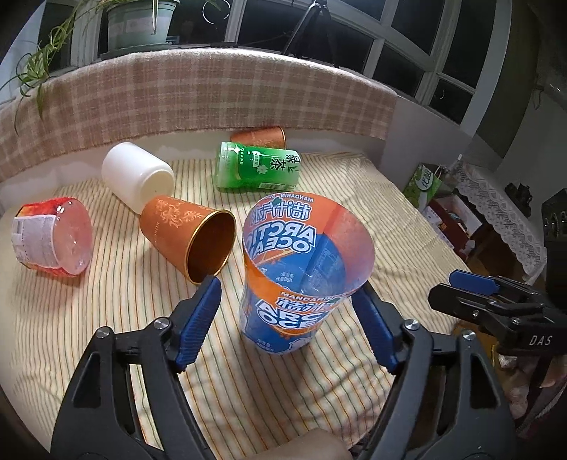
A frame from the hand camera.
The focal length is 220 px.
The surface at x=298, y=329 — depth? roughly 11.6 cm
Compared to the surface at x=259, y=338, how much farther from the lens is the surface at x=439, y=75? roughly 103.0 cm
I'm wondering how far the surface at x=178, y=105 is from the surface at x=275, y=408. roughly 38.1 cm
